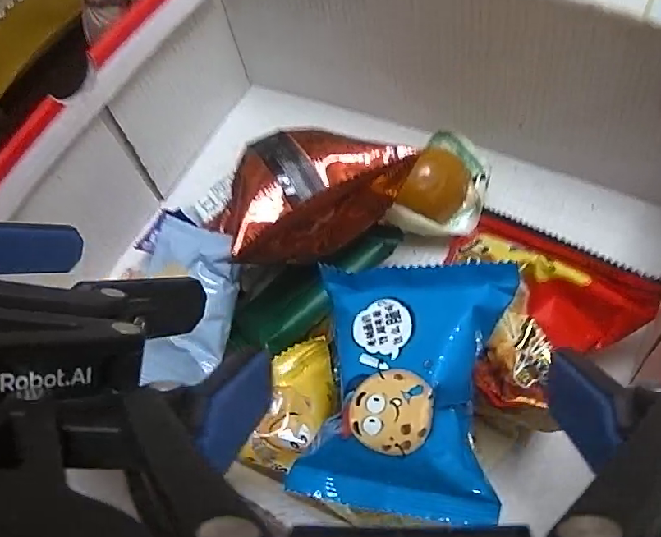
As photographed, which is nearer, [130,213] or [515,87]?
[515,87]

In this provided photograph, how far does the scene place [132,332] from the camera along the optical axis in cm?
13.4

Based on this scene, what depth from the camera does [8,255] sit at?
19.3 centimetres

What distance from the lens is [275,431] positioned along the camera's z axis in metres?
0.220

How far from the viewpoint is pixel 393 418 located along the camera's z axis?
16.9 centimetres

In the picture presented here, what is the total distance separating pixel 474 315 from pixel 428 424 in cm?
3.7

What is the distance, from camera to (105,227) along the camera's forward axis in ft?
1.033

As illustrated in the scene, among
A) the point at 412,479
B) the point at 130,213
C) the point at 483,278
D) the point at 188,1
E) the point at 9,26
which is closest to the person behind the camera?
the point at 412,479

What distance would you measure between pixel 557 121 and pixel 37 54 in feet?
5.424

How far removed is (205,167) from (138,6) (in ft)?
0.354

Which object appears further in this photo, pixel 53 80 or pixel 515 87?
pixel 53 80

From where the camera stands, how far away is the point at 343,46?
1.014ft

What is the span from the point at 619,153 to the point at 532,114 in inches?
1.84

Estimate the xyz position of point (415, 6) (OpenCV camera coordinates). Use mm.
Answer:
(37, -121, 263)

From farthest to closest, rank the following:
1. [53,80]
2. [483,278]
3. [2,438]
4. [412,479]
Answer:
[53,80]
[483,278]
[412,479]
[2,438]

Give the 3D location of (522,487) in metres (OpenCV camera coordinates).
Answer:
(0.076, 0.092, 0.232)

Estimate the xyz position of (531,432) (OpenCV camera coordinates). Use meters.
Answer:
(0.083, 0.070, 0.242)

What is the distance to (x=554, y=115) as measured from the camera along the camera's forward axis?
27.0 centimetres

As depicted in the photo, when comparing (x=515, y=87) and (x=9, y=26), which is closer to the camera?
(x=515, y=87)

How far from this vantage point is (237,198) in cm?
24.4

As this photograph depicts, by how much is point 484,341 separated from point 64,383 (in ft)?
0.408

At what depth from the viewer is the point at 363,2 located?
27.7 centimetres

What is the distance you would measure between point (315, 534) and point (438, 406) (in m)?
0.118
